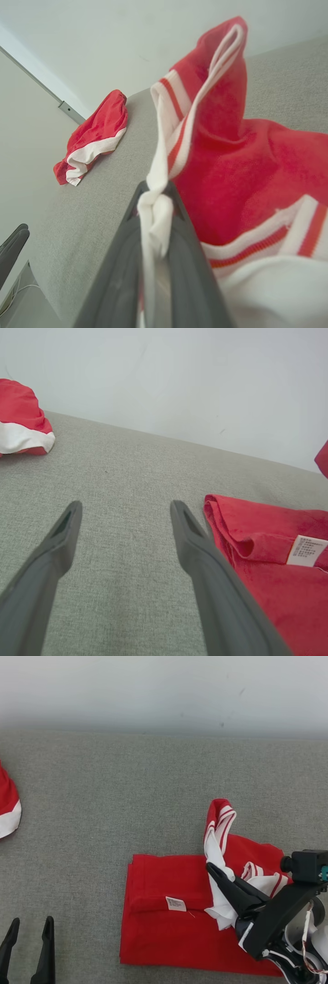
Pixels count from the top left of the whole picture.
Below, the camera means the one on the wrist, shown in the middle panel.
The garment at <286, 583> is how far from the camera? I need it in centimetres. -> Close to 19.4 cm.
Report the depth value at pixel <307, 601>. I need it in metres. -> Around 0.185 m.
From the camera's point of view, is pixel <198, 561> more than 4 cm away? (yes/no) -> Yes.
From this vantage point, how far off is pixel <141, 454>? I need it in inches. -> The depth is 12.1 in.
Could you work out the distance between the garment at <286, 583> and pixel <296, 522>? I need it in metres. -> Around 0.081 m, point to point.
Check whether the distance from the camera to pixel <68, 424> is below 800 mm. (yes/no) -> Yes.
